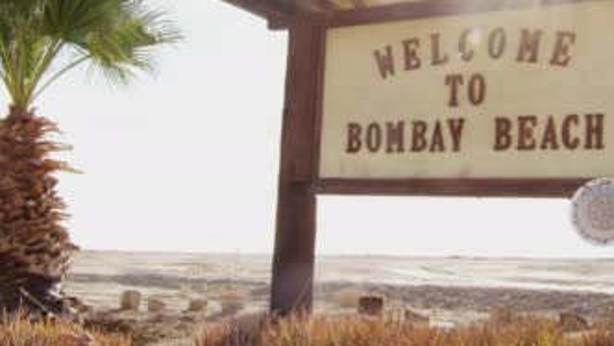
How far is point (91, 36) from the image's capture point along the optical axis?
32.5 feet

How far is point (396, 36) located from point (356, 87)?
632 mm

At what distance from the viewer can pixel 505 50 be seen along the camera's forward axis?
24.8 feet

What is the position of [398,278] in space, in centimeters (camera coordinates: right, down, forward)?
(357, 409, 3418)

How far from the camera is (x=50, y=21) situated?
9.56 metres

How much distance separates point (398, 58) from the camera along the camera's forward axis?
8.18m

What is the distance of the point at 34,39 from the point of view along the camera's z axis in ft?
31.9

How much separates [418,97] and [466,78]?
51 centimetres

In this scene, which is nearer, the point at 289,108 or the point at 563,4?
the point at 563,4

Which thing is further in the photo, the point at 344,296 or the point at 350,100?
the point at 344,296

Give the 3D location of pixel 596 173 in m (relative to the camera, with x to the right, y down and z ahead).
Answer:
(2.33, 0.00, 6.92)

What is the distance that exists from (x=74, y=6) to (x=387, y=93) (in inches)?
141

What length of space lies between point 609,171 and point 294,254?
306 cm

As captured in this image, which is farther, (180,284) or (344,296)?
(180,284)

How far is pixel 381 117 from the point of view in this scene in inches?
324

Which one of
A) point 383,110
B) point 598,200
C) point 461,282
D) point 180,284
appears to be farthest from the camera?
point 461,282

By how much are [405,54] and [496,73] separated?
94cm

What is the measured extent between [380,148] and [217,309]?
7.27 metres

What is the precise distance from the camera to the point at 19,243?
9432 millimetres

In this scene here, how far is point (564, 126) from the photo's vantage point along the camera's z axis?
7.17m

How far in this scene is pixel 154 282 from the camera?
2641cm

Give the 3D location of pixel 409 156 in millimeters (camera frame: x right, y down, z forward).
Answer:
(940, -152, 7996)

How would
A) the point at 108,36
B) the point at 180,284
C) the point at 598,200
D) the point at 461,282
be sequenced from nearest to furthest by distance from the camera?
the point at 598,200 → the point at 108,36 → the point at 180,284 → the point at 461,282
